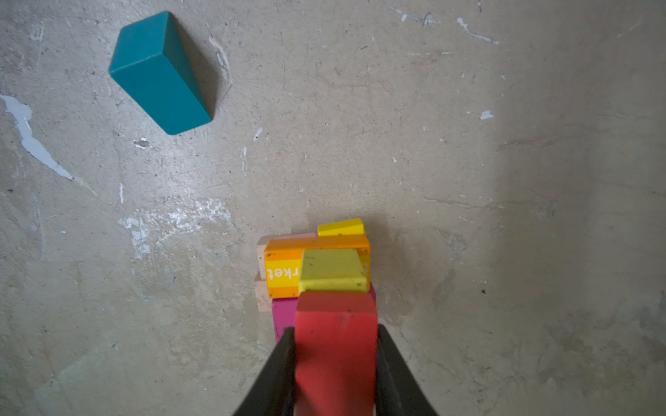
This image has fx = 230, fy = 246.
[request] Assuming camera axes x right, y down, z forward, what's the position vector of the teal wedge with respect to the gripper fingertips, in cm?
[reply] (-8.9, -11.4, 2.7)
